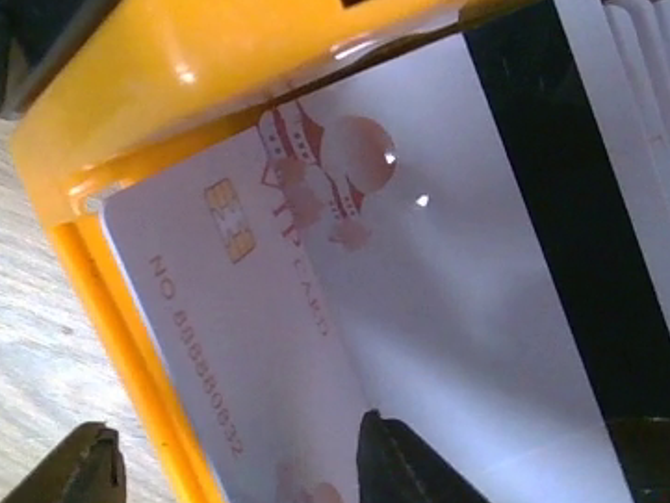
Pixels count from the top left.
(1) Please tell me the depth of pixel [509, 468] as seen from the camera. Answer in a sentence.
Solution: Pixel [509, 468] sits 12.2 centimeters from the camera.
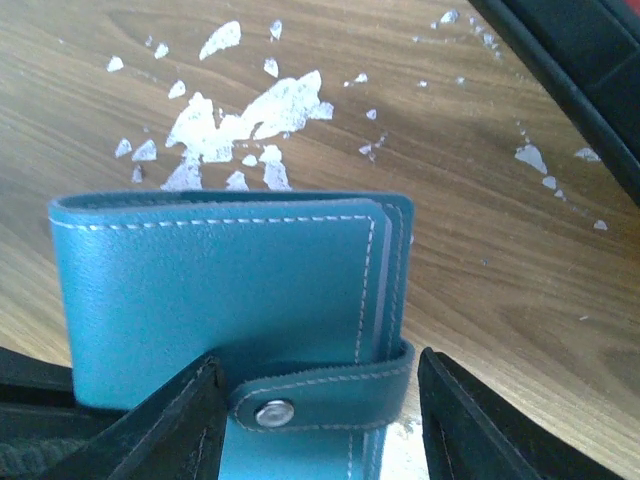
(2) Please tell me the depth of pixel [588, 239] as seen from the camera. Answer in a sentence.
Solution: Pixel [588, 239] sits 14.3 centimeters from the camera.
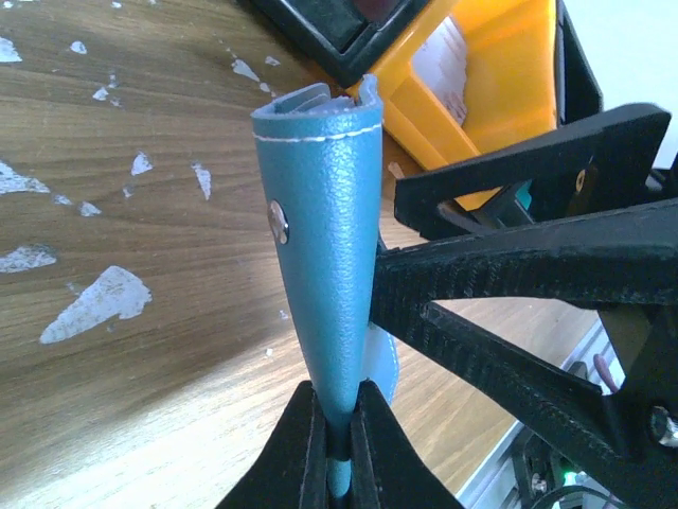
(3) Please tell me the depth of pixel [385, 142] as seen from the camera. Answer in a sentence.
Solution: Pixel [385, 142] sits 26.5 centimeters from the camera.
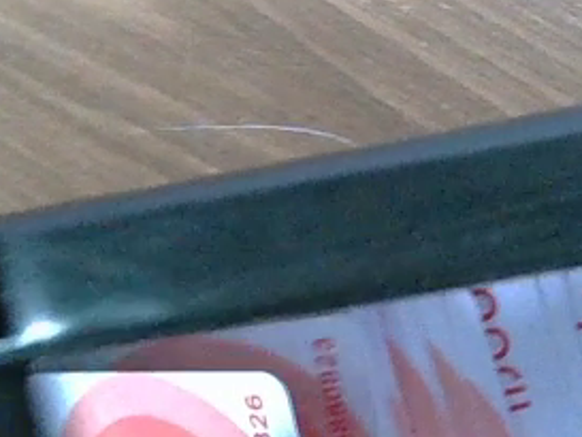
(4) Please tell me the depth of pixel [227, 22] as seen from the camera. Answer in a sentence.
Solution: Pixel [227, 22] sits 13.1 centimeters from the camera.
